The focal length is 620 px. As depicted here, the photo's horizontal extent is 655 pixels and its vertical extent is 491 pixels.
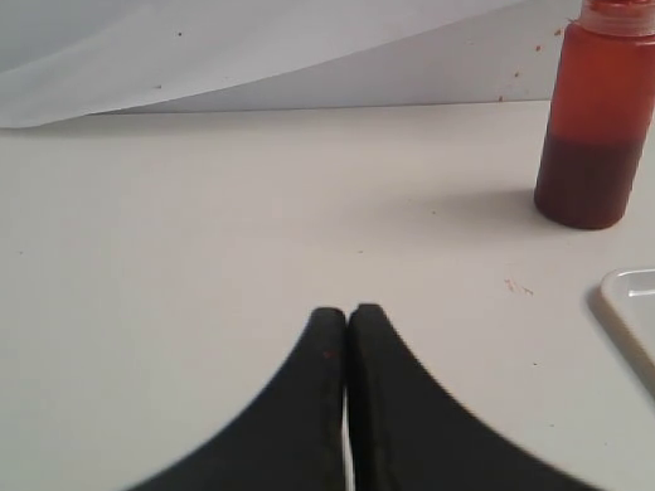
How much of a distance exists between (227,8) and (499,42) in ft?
0.955

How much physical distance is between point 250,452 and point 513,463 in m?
0.029

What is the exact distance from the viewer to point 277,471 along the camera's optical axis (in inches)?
2.62

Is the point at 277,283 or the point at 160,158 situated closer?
the point at 277,283

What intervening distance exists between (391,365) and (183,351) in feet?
1.012

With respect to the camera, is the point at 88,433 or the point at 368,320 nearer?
the point at 368,320

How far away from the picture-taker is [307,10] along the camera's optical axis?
2.008 ft

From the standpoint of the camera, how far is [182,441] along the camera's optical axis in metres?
0.331

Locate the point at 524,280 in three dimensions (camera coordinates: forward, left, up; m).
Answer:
(0.434, -0.138, -0.024)

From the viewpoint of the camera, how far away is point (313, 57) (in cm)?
64.4

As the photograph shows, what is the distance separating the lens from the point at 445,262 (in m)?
0.452

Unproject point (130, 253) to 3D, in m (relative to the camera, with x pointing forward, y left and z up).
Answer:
(0.469, 0.147, -0.006)

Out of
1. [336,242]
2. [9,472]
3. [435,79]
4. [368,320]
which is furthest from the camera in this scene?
[435,79]

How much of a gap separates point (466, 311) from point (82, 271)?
0.890 ft

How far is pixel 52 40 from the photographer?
0.627m

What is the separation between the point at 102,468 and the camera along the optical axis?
0.319 metres

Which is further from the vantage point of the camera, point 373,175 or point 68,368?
point 373,175

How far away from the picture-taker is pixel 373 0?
60.8 cm

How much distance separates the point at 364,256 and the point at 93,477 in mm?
228

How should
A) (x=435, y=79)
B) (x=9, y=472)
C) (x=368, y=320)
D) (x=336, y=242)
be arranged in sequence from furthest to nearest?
(x=435, y=79)
(x=336, y=242)
(x=9, y=472)
(x=368, y=320)

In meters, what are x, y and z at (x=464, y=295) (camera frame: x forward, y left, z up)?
(0.421, -0.093, -0.034)

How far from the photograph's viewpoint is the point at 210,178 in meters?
0.564
